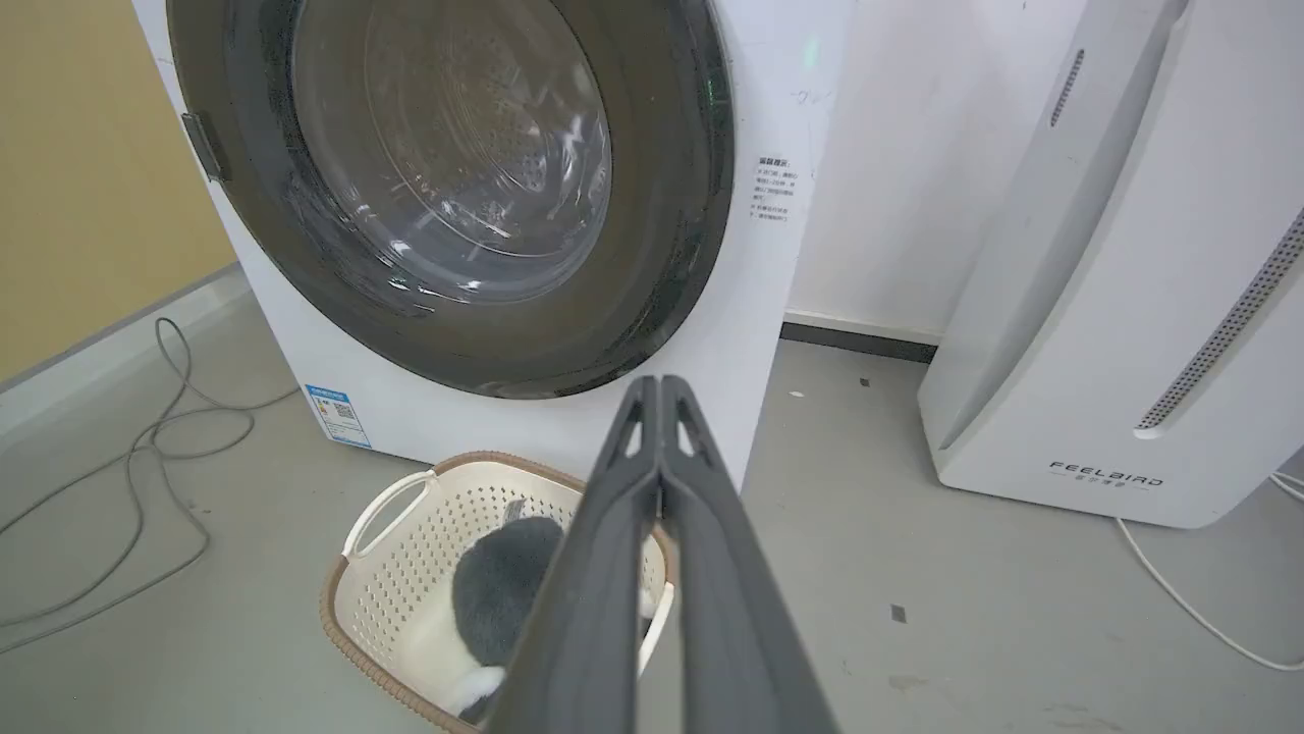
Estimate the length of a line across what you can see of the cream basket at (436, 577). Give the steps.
Actual size ≈ 24.4 cm
Opposite edges: (387, 690), (492, 452)
Size in pixels = sqrt((492 - 387)^2 + (690 - 452)^2) = 260 px
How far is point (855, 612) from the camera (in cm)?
60.3
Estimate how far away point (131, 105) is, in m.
0.832
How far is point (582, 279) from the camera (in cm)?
45.4
